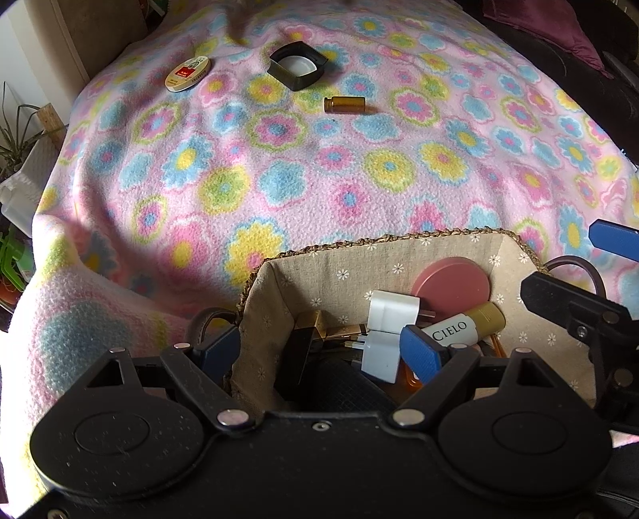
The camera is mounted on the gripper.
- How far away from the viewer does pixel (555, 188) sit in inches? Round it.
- 10 in
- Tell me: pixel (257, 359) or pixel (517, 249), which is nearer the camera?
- pixel (257, 359)
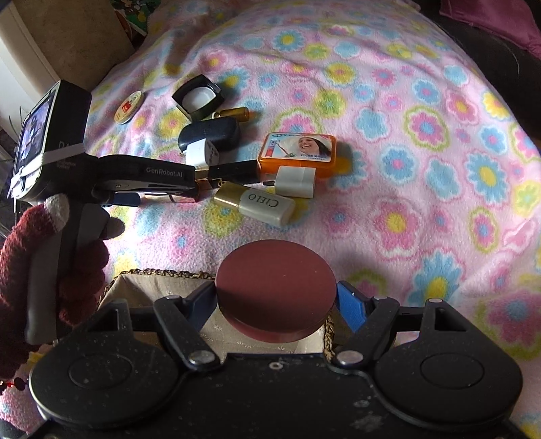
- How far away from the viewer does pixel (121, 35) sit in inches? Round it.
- 20 in
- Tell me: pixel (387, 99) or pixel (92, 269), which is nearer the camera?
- pixel (92, 269)
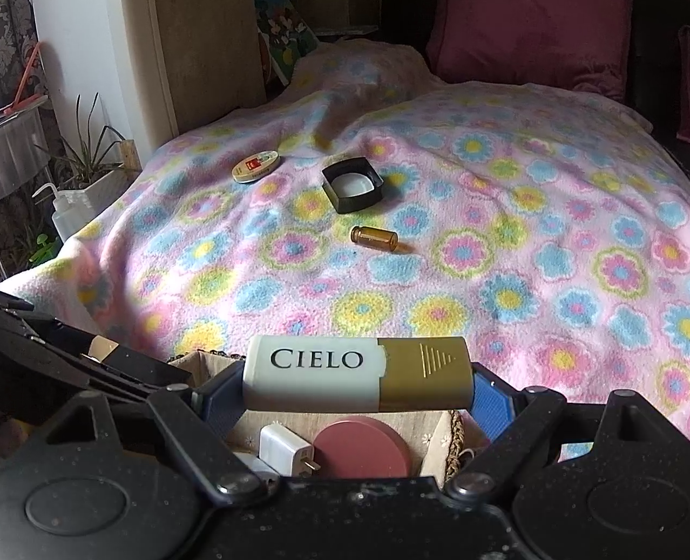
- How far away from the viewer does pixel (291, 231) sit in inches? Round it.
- 18 in
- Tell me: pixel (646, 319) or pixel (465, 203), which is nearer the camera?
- pixel (646, 319)
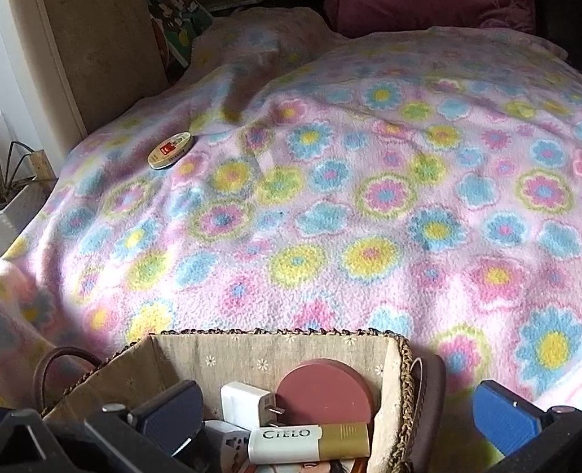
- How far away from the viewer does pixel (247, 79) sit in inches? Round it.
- 29 in
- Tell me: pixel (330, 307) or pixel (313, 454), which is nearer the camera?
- pixel (313, 454)
